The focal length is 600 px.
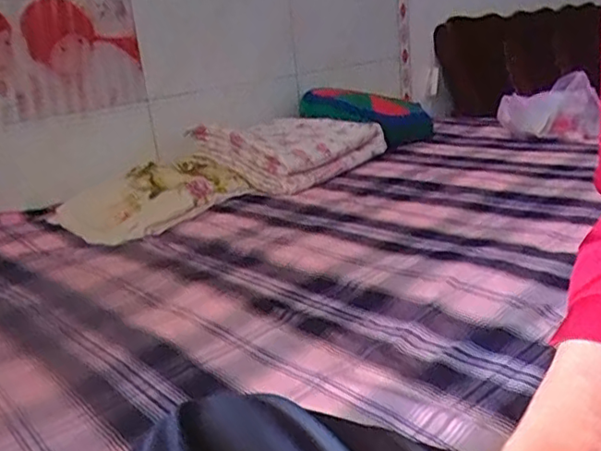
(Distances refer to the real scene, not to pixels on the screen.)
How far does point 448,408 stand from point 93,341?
1.691 ft

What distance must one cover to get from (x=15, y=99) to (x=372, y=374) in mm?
1259

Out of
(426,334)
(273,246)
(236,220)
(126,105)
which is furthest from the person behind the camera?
(126,105)

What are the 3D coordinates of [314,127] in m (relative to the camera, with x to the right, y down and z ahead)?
(0.040, -0.282, 1.725)

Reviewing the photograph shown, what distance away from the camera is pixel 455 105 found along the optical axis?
238.3cm

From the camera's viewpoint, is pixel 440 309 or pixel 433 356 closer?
pixel 433 356

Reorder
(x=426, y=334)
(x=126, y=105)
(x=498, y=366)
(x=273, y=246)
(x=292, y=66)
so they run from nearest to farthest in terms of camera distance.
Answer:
(x=498, y=366) < (x=426, y=334) < (x=273, y=246) < (x=126, y=105) < (x=292, y=66)

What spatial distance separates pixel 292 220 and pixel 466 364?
26.01 inches

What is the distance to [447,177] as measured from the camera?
56.93 inches

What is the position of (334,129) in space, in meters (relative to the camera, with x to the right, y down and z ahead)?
(0.096, -0.269, 1.692)

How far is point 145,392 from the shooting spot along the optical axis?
734mm

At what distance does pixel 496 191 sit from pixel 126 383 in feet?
2.910

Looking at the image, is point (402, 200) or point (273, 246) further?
point (402, 200)

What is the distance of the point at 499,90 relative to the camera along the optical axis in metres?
2.543

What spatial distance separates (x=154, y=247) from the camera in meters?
1.247

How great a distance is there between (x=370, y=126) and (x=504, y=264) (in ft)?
2.884

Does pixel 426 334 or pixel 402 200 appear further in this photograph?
pixel 402 200

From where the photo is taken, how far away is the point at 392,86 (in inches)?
87.87

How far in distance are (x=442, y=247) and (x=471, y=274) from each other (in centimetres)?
13.4

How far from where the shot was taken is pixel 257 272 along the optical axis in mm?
1034

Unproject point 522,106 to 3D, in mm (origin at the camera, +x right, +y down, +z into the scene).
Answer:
(644, -343, 1716)

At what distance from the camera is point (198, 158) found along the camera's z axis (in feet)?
5.389

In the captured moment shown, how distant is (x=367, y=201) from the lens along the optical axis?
1356mm
